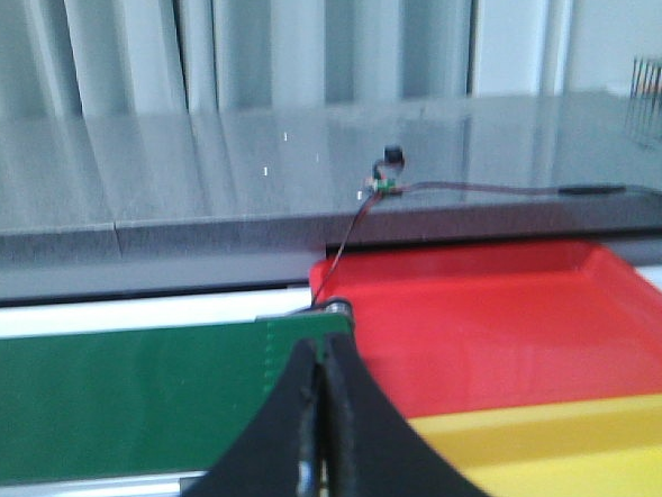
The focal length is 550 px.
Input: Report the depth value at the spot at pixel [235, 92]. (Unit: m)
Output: 1.159m
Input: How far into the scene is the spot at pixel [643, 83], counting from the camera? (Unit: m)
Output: 1.085m
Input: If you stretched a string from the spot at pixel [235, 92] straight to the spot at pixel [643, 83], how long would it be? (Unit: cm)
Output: 80.9cm
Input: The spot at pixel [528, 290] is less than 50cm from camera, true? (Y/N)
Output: N
